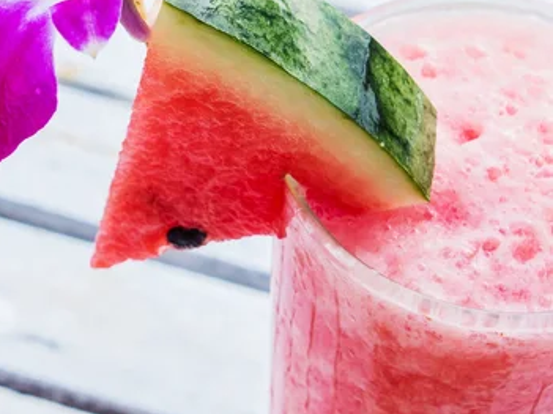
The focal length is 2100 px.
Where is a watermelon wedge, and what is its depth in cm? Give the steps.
Location: (260, 118)
Edge pixels: (115, 175), (402, 71)
Size in pixels = sqrt((402 - 115)**2 + (175 - 71)**2) = 305 px
True size ~ 5.4 cm
Distance = focal length * true size / size in pixels = 2100 * 5.4 / 305 = 37.2 cm
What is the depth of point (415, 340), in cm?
37.6
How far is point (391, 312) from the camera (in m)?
0.37
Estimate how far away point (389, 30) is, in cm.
41.8
